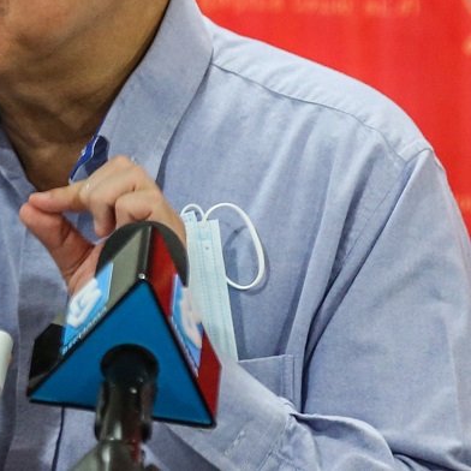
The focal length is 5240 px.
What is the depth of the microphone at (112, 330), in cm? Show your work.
Edges: (127, 223), (126, 470)
Actual size across the line of sight ~ 14.6 cm
Size in pixels = sqrt((127 - 126)**2 + (470 - 223)**2) = 247 px
Depth = focal length * actual size / size in pixels = 5240 * 14.6 / 247 = 309.7 cm
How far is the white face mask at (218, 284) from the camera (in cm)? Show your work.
Edges: (217, 203), (238, 361)
Actual size across the line of sight ~ 10.3 cm
Size in pixels = sqrt((238 - 217)**2 + (361 - 203)**2) = 159 px
Depth = focal length * actual size / size in pixels = 5240 * 10.3 / 159 = 339.4 cm
